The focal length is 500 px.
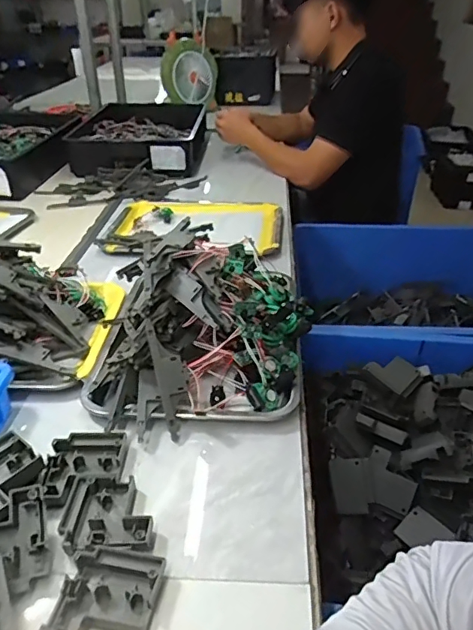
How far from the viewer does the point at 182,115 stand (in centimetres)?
162.1

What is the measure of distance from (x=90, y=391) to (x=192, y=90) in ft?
5.726

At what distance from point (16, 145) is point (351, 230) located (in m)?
0.937

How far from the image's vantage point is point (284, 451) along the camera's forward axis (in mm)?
545

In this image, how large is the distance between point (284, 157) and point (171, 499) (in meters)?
1.089

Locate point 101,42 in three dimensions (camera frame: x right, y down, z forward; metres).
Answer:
(-0.548, -1.110, 2.047)

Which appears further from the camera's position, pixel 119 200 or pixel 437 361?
pixel 119 200

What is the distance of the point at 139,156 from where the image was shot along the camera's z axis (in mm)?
1339

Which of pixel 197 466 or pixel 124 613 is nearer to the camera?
pixel 124 613

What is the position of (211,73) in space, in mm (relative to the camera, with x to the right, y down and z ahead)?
(-105, -1013, 2102)

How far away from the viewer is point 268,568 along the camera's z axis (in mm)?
434

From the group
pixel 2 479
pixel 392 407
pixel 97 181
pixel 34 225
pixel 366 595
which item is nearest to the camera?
pixel 366 595

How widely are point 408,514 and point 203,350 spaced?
1.260 feet

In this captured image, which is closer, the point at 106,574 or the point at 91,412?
the point at 106,574

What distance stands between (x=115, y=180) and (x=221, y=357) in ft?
2.792

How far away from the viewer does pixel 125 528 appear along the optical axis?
0.467m

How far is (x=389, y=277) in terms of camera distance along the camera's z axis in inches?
54.69

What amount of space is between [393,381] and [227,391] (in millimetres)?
347

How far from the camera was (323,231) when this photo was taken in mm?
1310

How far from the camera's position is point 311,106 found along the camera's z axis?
1.656m

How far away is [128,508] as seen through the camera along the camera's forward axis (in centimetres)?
48.5

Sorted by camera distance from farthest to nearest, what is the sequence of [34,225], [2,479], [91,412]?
[34,225] → [91,412] → [2,479]

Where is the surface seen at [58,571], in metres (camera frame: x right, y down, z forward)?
(-0.153, 0.221, 0.427)
